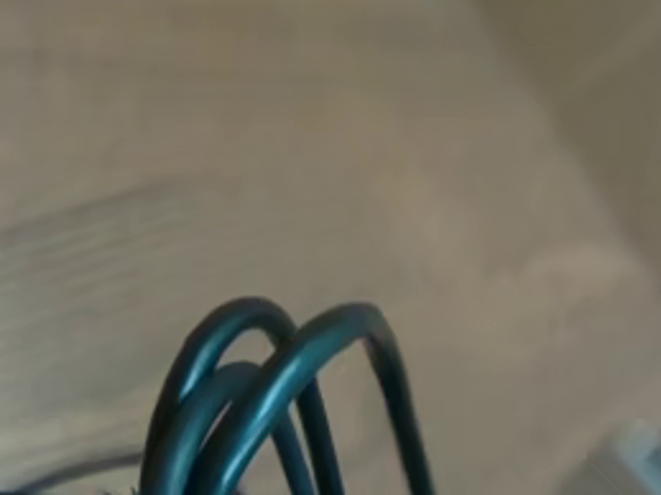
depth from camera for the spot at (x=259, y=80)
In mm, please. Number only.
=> 625
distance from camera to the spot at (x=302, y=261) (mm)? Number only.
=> 548
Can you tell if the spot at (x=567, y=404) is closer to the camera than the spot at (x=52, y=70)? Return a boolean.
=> false
